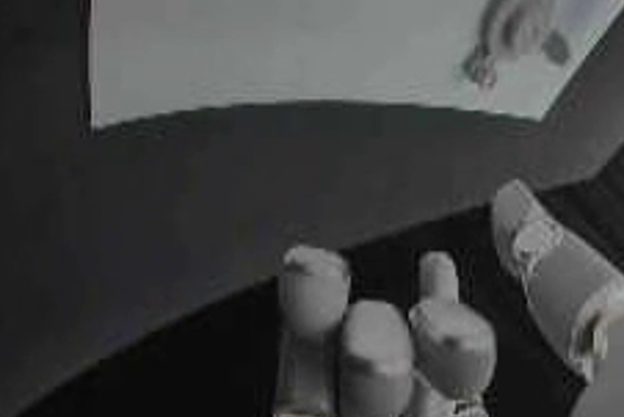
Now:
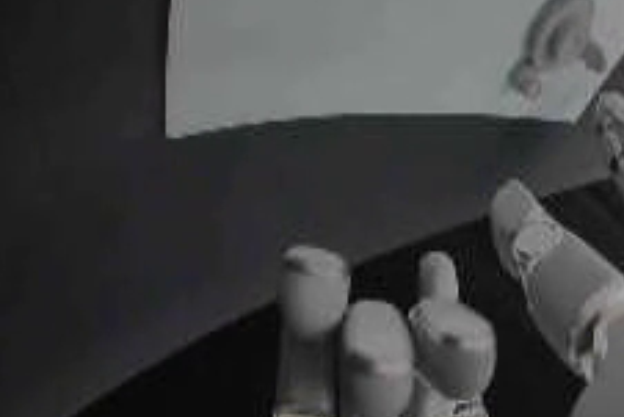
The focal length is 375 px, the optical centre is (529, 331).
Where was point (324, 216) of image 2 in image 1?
[269, 209]
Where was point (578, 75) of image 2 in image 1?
[538, 68]
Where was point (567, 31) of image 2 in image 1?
[524, 18]
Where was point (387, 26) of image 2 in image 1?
[325, 6]
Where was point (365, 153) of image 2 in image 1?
[309, 142]
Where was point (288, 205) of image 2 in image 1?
[229, 197]
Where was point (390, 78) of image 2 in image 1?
[331, 63]
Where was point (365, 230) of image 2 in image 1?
[315, 225]
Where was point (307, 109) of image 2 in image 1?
[242, 94]
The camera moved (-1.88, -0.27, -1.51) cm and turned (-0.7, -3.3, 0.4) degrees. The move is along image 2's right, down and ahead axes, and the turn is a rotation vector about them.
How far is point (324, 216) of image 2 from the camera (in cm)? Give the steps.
Match in image 1: (269, 209)
Lens distortion: too large to triangulate
Depth ~ 23.0 cm
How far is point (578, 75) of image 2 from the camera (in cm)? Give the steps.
Match in image 1: (538, 68)
Lens distortion: too large to triangulate
Depth ~ 33.2 cm
